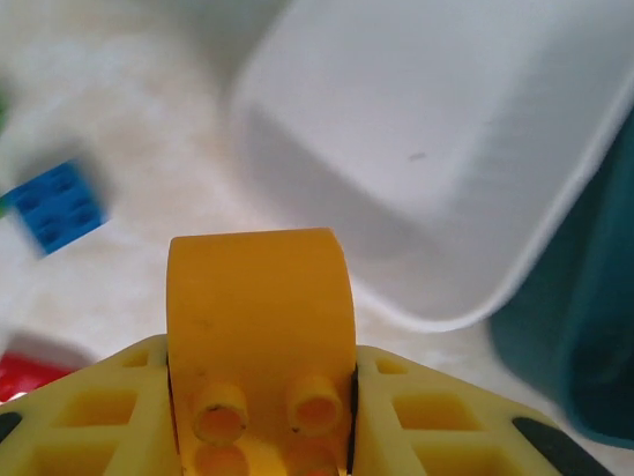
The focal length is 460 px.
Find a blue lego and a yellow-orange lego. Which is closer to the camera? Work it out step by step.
Blue lego: at (57, 205), depth ≈ 19.3 cm
Yellow-orange lego: at (259, 309), depth ≈ 7.7 cm
Comparison: 7.7 < 19.3
Closer to the camera: yellow-orange lego
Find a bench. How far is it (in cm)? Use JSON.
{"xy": [155, 95], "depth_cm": 22.1}
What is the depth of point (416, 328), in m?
0.201
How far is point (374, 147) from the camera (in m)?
0.257
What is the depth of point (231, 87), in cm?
23.1
